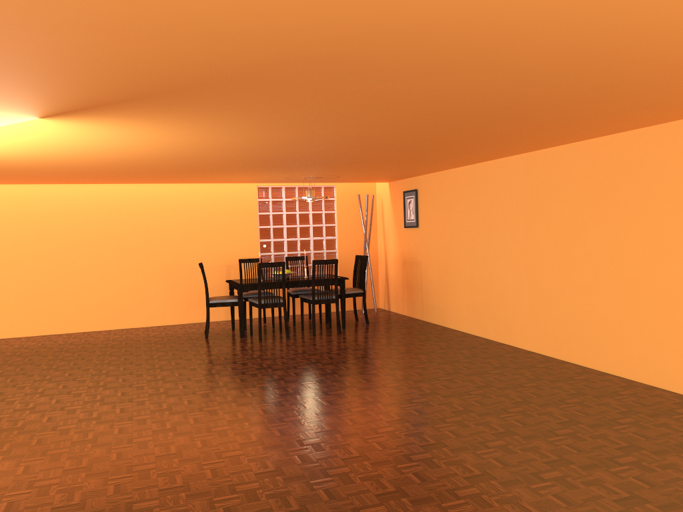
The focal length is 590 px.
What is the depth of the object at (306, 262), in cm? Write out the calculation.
Edges: (305, 251), (306, 277)
True size ≈ 29.7 cm
Size in the image = √((306 - 305)² + (277 - 251)²) = 26 px
Distance from the camera = focal length × true size / size in the image = 590 × 29.7 / 26 = 674.0 cm
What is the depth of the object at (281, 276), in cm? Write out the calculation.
Edges: (264, 277), (297, 276)
True size ≈ 37.4 cm
Size in the image = √((297 - 264)² + (277 - 276)²) = 33 px
Distance from the camera = focal length × true size / size in the image = 590 × 37.4 / 33 = 668.7 cm
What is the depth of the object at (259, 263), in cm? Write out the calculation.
Edges: (260, 254), (257, 280)
True size ≈ 28.7 cm
Size in the image = √((260 - 257)² + (280 - 254)²) = 26 px
Distance from the camera = focal length × true size / size in the image = 590 × 28.7 / 26 = 651.3 cm
